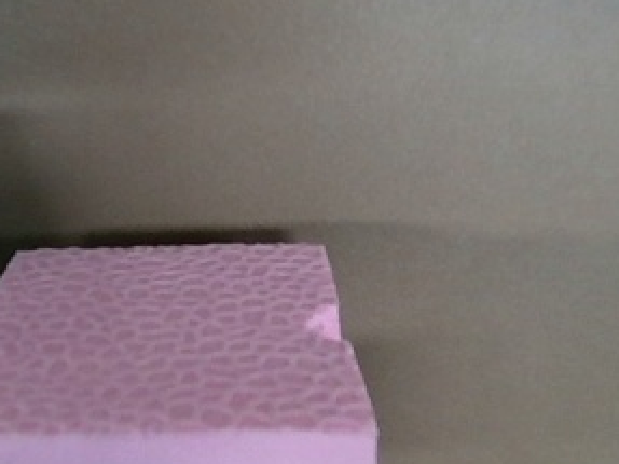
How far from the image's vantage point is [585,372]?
7.54 inches

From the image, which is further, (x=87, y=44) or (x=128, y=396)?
(x=87, y=44)

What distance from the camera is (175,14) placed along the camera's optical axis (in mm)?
157

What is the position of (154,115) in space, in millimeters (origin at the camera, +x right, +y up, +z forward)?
(-31, 23, 164)

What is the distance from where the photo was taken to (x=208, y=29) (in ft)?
0.520

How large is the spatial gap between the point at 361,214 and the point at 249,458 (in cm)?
7.3

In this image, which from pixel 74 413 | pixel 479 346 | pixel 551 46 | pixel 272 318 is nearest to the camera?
pixel 74 413

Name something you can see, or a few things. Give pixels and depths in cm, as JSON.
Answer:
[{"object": "pink block", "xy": [147, 460], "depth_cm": 11.1}]

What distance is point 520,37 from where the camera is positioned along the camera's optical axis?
164mm

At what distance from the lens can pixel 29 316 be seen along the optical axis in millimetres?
137

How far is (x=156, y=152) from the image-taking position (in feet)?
0.546

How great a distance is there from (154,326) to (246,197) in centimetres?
4.3

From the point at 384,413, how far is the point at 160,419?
0.088 metres

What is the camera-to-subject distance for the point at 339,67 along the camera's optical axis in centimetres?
16.3

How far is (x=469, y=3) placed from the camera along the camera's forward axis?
161mm

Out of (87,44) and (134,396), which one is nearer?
(134,396)

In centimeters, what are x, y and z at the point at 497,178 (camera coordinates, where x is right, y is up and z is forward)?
(3.8, 1.1, 17.4)
